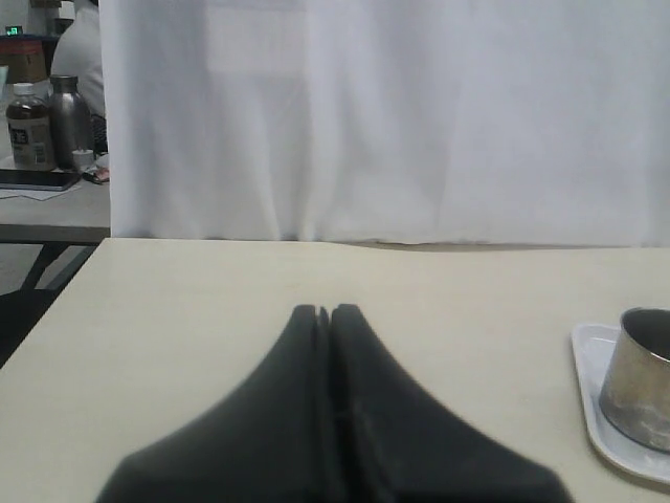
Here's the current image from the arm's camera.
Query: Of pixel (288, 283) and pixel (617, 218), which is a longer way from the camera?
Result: Farther: pixel (617, 218)
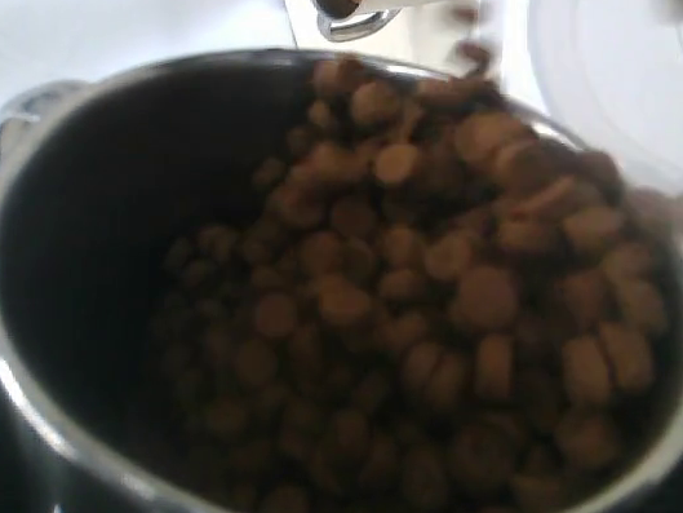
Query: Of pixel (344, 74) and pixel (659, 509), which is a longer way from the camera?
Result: Farther: pixel (344, 74)
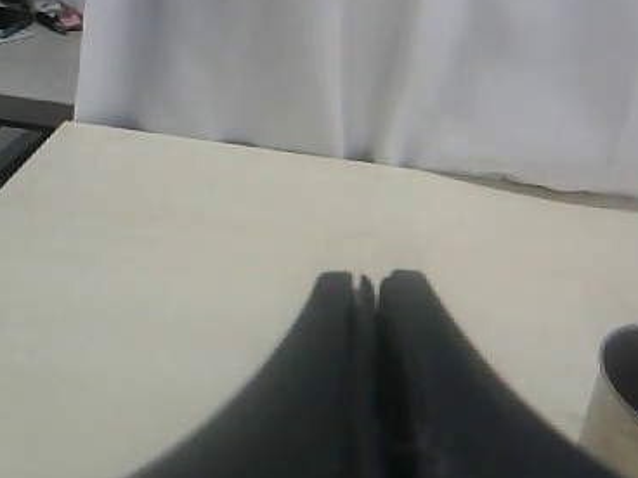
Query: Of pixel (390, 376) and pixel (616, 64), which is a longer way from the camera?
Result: Farther: pixel (616, 64)
